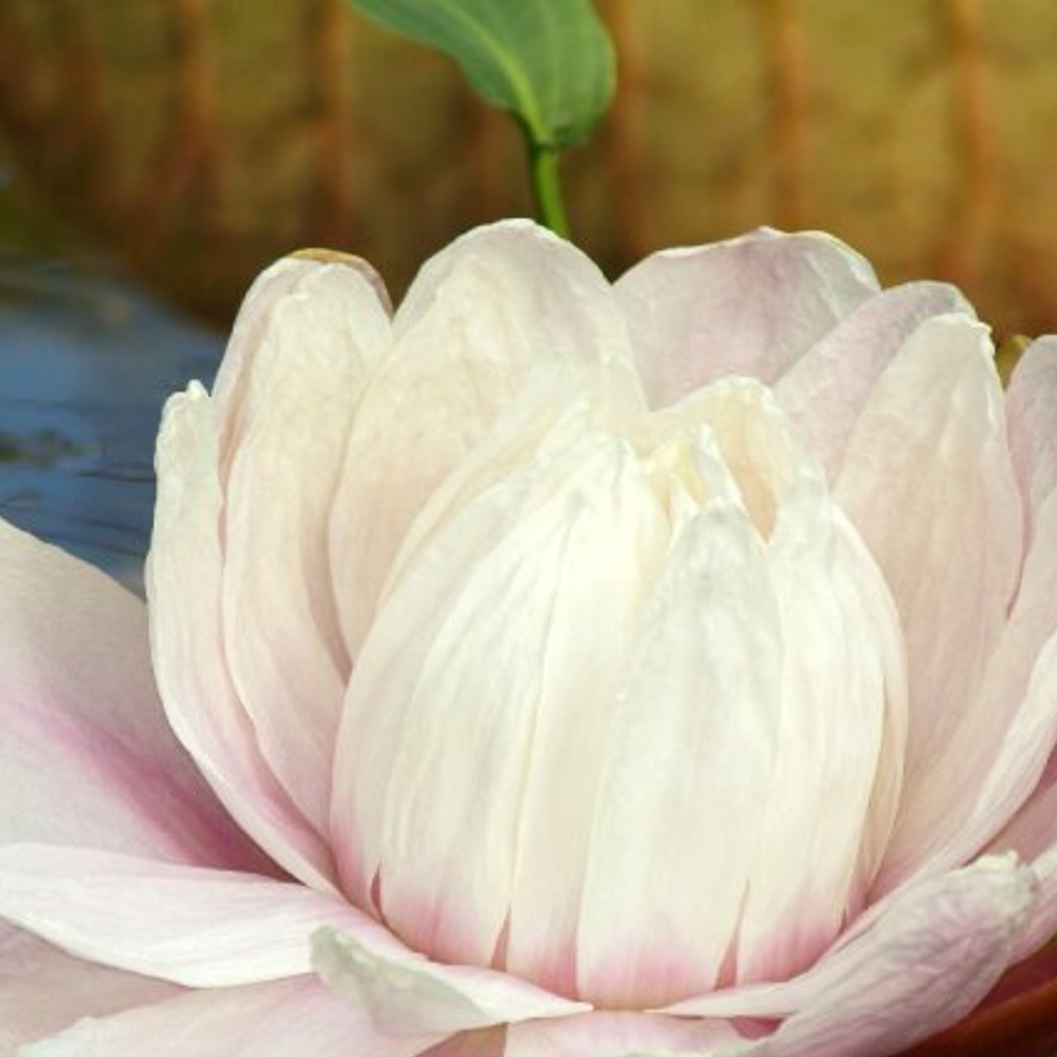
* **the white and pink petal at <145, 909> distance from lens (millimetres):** 754
